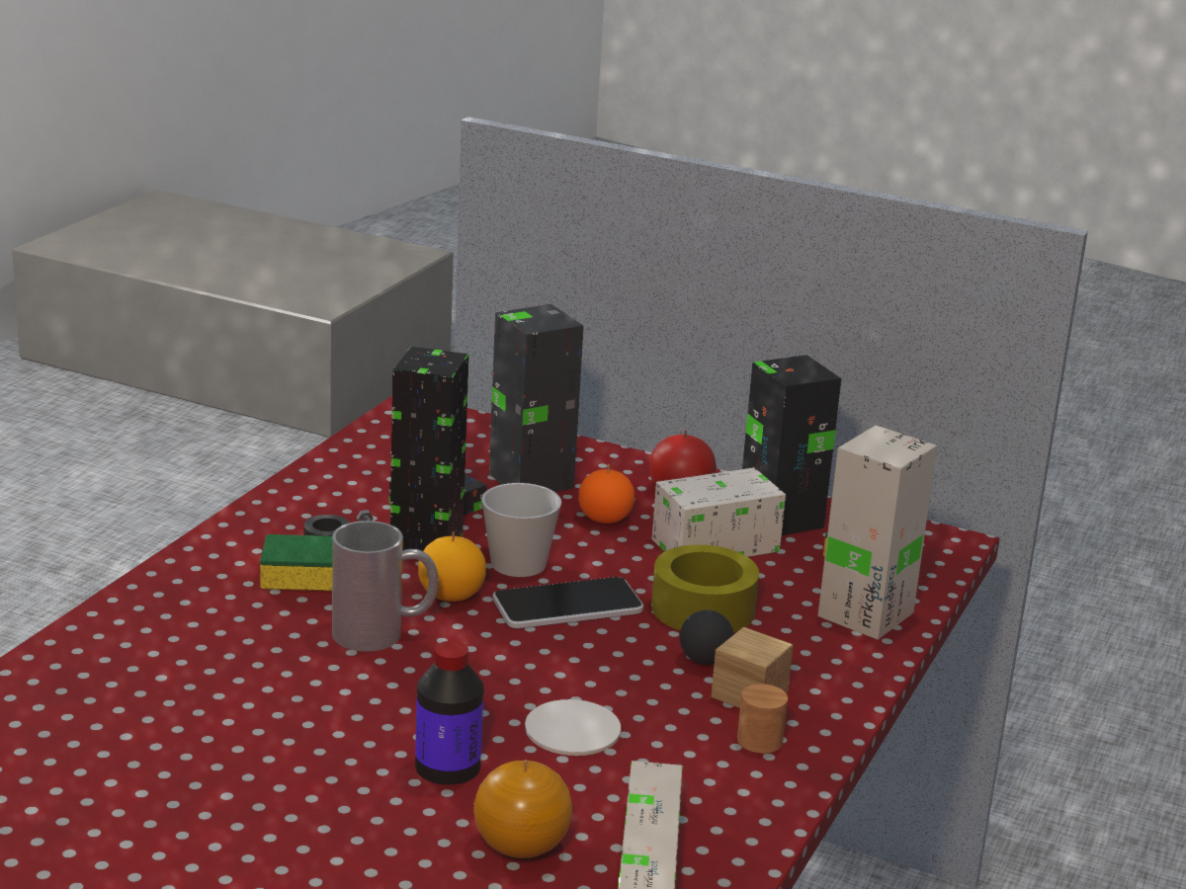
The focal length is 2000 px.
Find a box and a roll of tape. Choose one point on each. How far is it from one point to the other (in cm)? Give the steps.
Box: at (428, 445), depth ≈ 211.3 cm
Roll of tape: at (705, 585), depth ≈ 213.3 cm
Offset in the image plane ≈ 33.0 cm
Depth offset = 213.3 - 211.3 = 2.0 cm
Total distance = sqrt(offset in the image plane^2 + depth offset^2) = sqrt(33.0^2 + 2.0^2) = 33.1 cm
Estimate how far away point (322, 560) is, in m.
2.08
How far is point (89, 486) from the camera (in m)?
3.63
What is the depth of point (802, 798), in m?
1.79
